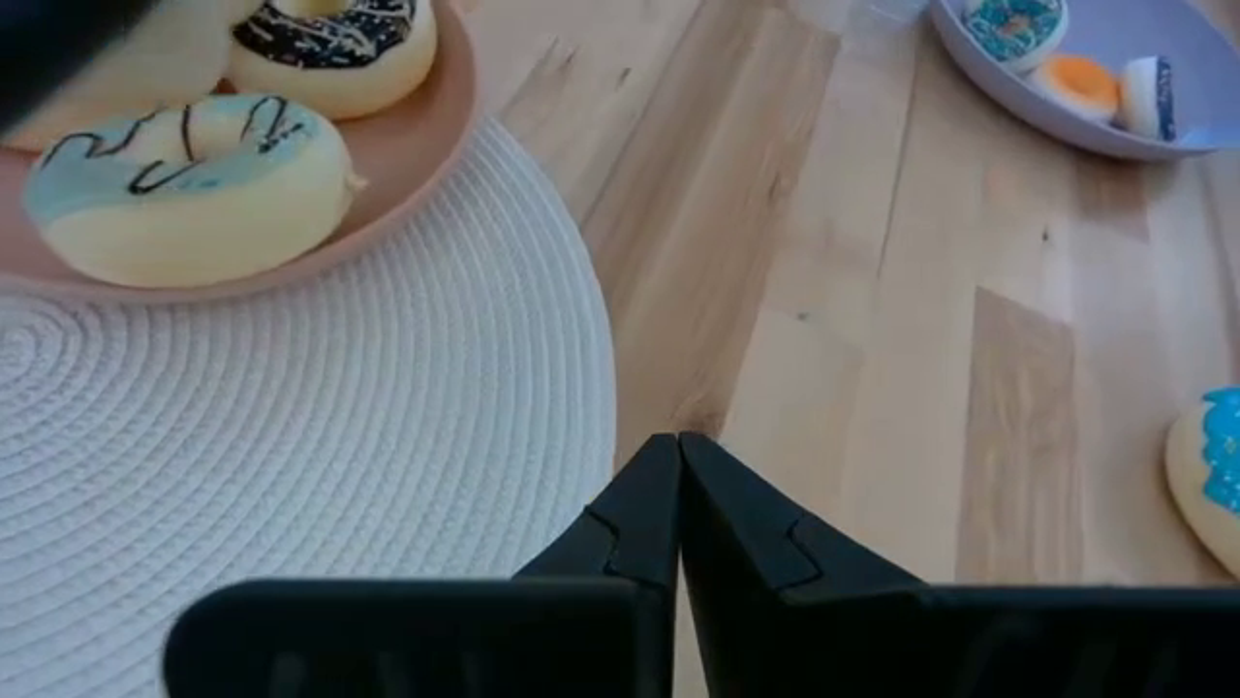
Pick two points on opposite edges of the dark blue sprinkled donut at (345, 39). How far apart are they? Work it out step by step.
True size ≈ 5.6 cm
Edges: (235, 34), (407, 34)
Size in pixels = 407 - 235 = 172 px
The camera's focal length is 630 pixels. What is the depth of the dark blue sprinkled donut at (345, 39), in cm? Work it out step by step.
Depth = focal length × true size / size in pixels = 630 × 5.6 / 172 = 20.5 cm
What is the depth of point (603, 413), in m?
0.206
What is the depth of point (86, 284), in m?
0.166
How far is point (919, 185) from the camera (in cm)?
29.6
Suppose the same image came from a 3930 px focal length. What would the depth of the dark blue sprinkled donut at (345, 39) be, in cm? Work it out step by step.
Depth = focal length × true size / size in pixels = 3930 × 5.6 / 172 = 128.0 cm
